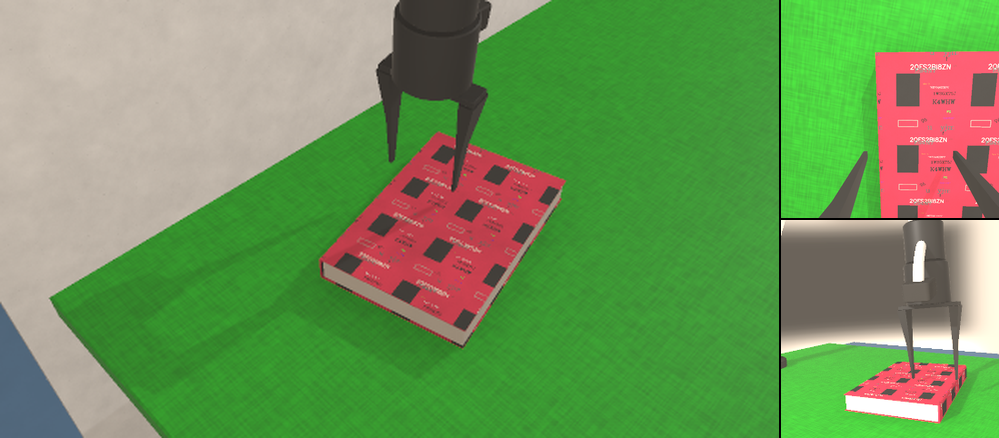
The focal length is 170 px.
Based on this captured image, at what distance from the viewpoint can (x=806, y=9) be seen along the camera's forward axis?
0.149m

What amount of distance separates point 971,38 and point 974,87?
0.046m

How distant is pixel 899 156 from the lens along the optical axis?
14.3 cm

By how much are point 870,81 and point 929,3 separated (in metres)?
0.082

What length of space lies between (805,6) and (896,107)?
0.115 m

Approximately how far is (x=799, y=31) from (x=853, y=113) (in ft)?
0.276

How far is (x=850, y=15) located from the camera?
0.482 ft

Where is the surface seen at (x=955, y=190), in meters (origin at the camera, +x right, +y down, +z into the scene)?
(0.057, 0.071, 0.144)

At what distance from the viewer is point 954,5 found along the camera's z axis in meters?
0.137

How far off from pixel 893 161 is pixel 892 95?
0.056 metres

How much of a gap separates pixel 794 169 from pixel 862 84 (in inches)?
4.47

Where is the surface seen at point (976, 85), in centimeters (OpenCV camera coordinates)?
(6.6, -1.8, 12.5)

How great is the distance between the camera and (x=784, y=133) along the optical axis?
0.176 metres

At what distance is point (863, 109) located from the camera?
16.3 centimetres

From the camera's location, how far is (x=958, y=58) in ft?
0.401

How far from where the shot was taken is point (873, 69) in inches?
6.07

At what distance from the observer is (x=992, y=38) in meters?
0.139

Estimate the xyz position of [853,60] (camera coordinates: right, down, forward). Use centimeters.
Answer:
(-3.2, -4.3, 15.4)
